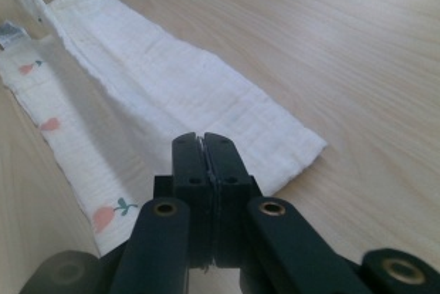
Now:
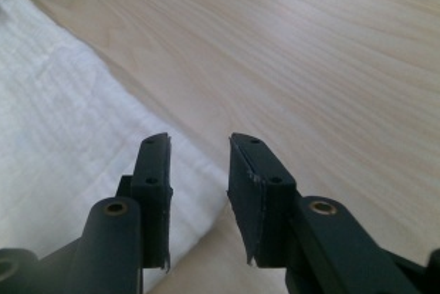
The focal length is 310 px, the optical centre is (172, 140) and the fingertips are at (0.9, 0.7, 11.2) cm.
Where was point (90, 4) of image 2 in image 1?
[160, 11]
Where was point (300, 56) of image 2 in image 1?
[347, 55]
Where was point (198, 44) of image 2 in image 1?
[260, 45]
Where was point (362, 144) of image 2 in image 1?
[408, 120]
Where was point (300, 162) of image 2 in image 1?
[356, 132]
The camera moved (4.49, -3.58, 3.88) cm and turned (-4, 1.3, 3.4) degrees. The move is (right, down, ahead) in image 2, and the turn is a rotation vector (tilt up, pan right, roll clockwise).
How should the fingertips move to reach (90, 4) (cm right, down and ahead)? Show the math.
Match in image 1: (160, 11)
Lens distortion: small
Without the rotation = (160, 11) rotated by (4, -1.3, -3.4) degrees = (144, -14)
Disparity in x = 144 - 90 = 54 px
Pixels from centre = 144 - 172 = -28 px
Depth = (focal length × move right - pixels from centre × move ahead) / disparity = (310 × 4.49 - (-28) × 3.88) / 54 = (1391.9 - (-108.64)) / 54 = 1500.54 / 54 = 27.8 cm
Right of the camera = (x - centre x) × depth / focal length = (90 - 172) × 27.8 / 310 = -7.4 cm
Down from the camera = (y - centre y) × depth / focal length = (4 - 140) × 27.8 / 310 = -12.2 cm
From the fingertips = (right, down, depth) - fingertips = (-7.4, -12.2, 27.8) - (0.9, 0.7, 11.2) = (-8.3, -12.9, 16.6) cm
Between the fingers? no
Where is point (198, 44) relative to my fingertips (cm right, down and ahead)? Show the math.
Match in image 1: (260, 45)
Lens distortion: small
Without the rotation = (260, 45) rotated by (4, -1.3, -3.4) degrees = (248, 16)
Disparity in x = 248 - 198 = 50 px
Pixels from centre = 248 - 172 = 76 px
Depth = (focal length × move right - pixels from centre × move ahead) / disparity = (310 × 4.49 - 76 × 3.88) / 50 = (1391.9 - 294.88) / 50 = 1097.02 / 50 = 21.9 cm
Right of the camera = (x - centre x) × depth / focal length = (198 - 172) × 21.9 / 310 = 1.8 cm
Down from the camera = (y - centre y) × depth / focal length = (44 - 140) × 21.9 / 310 = -6.8 cm
From the fingertips = (right, down, depth) - fingertips = (1.8, -6.8, 21.9) - (0.9, 0.7, 11.2) = (0.9, -7.5, 10.7) cm
Between the fingers? no
